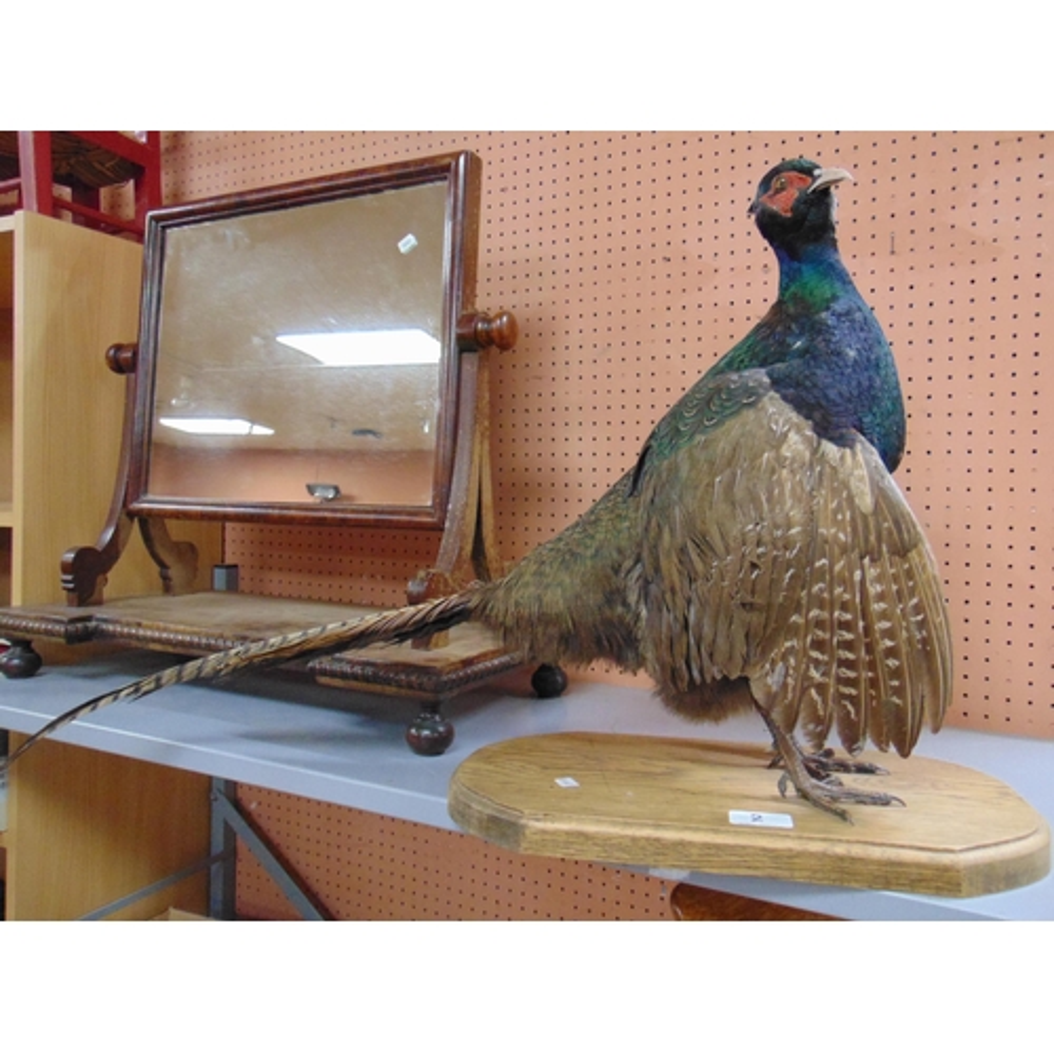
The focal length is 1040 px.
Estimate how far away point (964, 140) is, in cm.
107.8
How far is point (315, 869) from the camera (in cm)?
149.9
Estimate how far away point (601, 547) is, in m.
0.927
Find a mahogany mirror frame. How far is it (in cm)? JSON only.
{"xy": [450, 355], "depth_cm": 112.5}
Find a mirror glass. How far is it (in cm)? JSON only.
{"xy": [302, 357], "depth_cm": 124.4}
